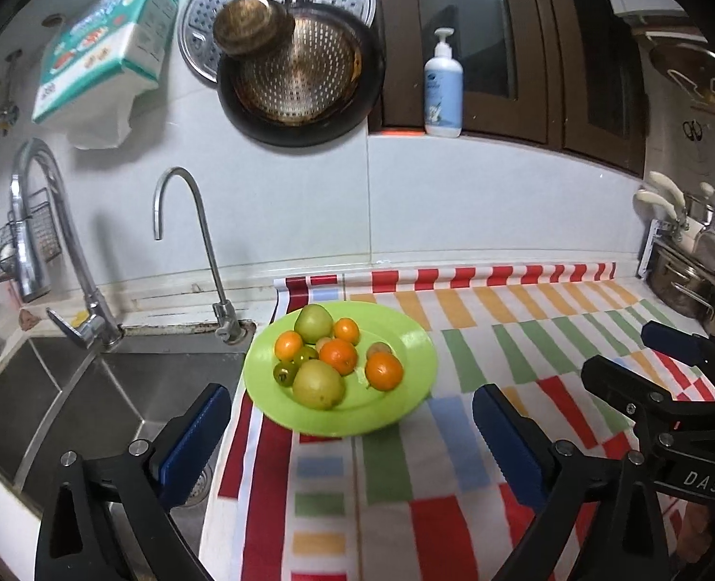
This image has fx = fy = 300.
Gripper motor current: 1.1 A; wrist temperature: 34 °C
What depth would a depth sensor at the camera report for the surface at 298,267 (cm)? Round it. Format: JSON
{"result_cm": 47}

the surface at 506,238 or the soap bottle near 444,89 nearer to camera
Format: JSON
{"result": "soap bottle near 444,89"}

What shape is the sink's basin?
roughly rectangular

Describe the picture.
A robot gripper faces a kitchen counter with a plate of fruit on a colourful patterned cloth, next to a metal sink with taps.

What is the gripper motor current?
The gripper motor current is 1.1 A.

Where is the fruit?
on the green plate

dist the soap bottle near 444,89 to the surface at 212,115 (cm)? Round it. Format: JSON
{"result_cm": 34}

